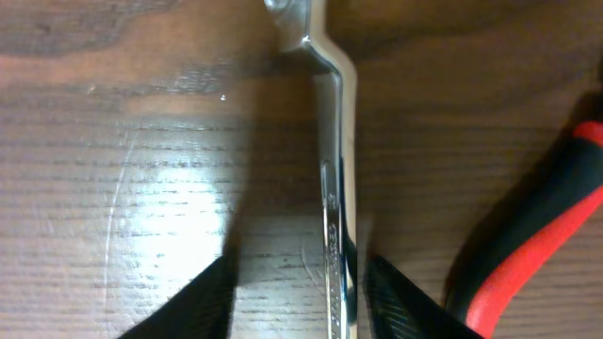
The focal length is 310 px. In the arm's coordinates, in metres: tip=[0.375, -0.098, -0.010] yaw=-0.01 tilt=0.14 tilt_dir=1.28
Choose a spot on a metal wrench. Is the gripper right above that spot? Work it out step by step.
Metal wrench: at (334, 65)
Where the gripper would land: (297, 272)
Error right in the image ~ 0.008 m
Error up in the image ~ 0.063 m
Image right, in the arm's axes = (cos(yaw), sin(yaw)) = (cos(-0.01), sin(-0.01)) = (1.000, -0.010)
Image up, in the arm's axes = (-sin(yaw), cos(yaw)) = (0.010, 1.000)
Move = error right * image right + error up * image up = 0.008 * (1.000, -0.010) + 0.063 * (0.010, 1.000) = (0.009, 0.063) m
New position = tip + move = (0.375, -0.098) + (0.009, 0.063) = (0.384, -0.035) m
Distance to move = sqrt(0.009**2 + 0.063**2) = 0.064 m
Lined up (within 0.02 m)? 0.064 >= 0.02, so no
